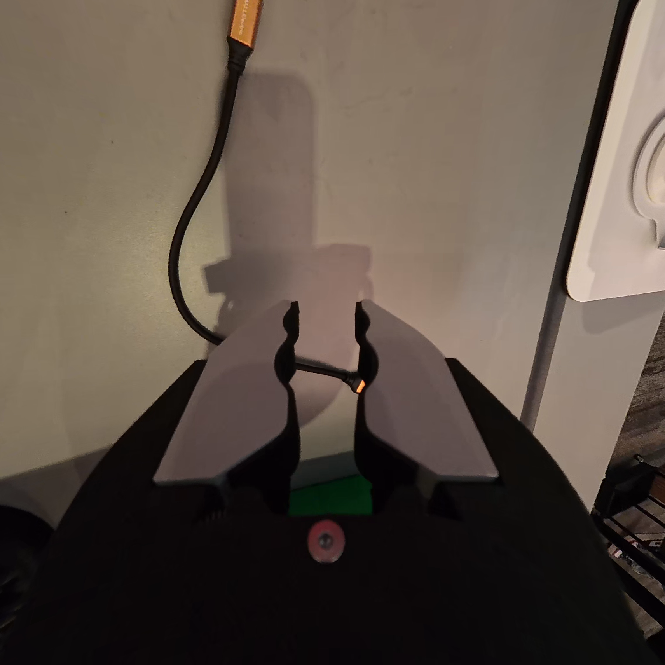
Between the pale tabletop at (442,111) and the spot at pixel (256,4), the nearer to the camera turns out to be the spot at pixel (256,4).
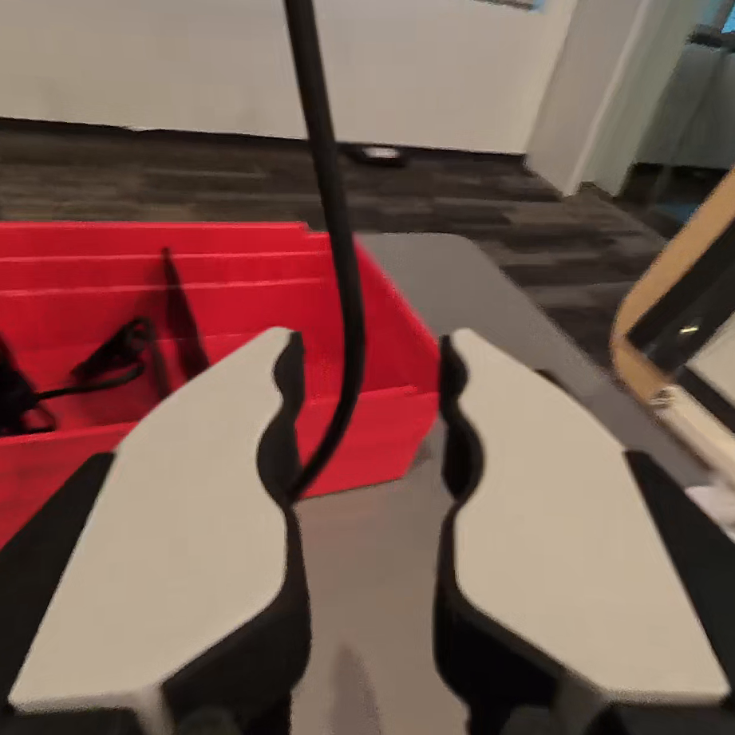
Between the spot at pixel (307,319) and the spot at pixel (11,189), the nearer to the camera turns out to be the spot at pixel (307,319).
